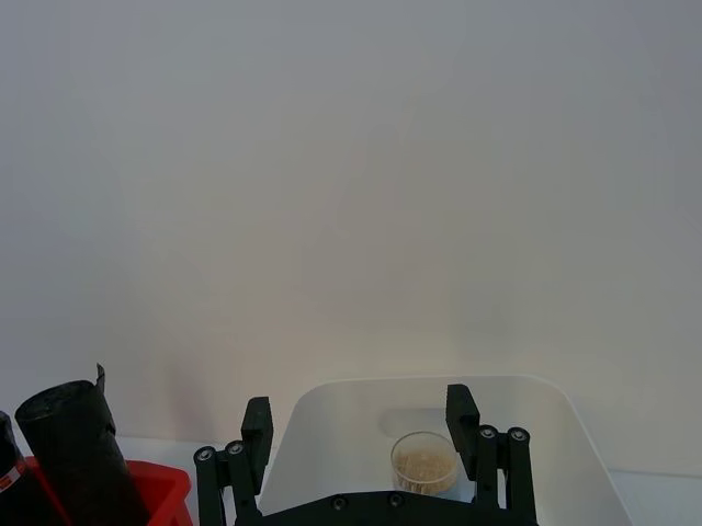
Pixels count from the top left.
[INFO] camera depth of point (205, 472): 12.5 cm
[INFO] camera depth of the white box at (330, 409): 34.1 cm
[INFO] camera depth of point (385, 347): 35.6 cm
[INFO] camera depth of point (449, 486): 29.4 cm
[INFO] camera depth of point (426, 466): 31.4 cm
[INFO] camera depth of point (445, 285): 32.0 cm
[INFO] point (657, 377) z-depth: 31.3 cm
